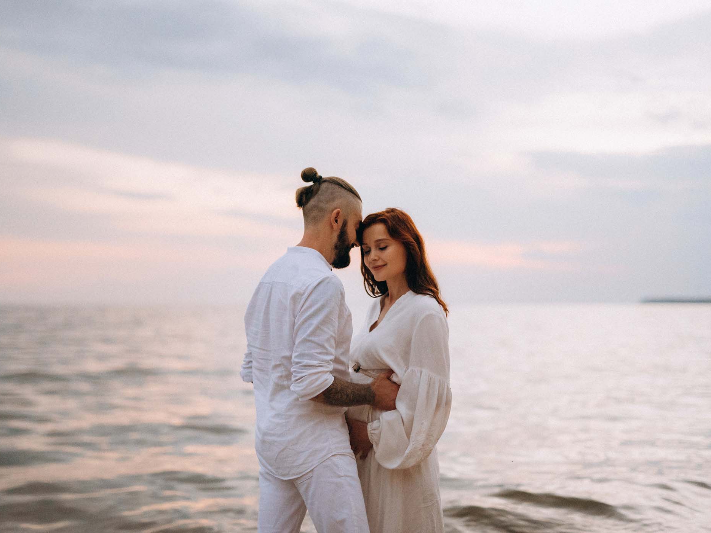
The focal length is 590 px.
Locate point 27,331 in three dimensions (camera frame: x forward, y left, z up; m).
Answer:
(38.57, 21.55, -4.25)

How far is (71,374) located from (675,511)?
1628 cm

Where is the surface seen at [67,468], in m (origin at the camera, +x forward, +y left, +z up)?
(7.37, 3.62, -2.54)

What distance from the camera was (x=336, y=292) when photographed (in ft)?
7.90

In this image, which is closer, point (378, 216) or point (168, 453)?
point (378, 216)

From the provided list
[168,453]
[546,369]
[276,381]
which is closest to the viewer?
[276,381]

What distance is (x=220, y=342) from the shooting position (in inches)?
1241

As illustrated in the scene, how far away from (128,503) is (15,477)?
6.20ft

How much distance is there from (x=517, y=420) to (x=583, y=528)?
6031mm

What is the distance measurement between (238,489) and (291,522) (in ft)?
14.8

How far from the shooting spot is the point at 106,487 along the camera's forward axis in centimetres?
665

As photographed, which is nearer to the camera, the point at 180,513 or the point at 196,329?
the point at 180,513

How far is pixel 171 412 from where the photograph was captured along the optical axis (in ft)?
38.3

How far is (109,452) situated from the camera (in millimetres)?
8345

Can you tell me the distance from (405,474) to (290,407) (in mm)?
807

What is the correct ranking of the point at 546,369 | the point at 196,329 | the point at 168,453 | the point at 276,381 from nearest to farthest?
1. the point at 276,381
2. the point at 168,453
3. the point at 546,369
4. the point at 196,329

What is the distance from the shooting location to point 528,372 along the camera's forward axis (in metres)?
19.5

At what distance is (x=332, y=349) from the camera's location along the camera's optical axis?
2409 millimetres

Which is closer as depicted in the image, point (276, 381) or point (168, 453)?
point (276, 381)

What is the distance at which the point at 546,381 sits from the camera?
17.1m

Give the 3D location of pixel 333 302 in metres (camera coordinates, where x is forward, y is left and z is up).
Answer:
(2.39, 0.09, -0.15)

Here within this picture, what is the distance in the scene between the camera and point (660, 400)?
1355 centimetres

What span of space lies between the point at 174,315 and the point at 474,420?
73.8m
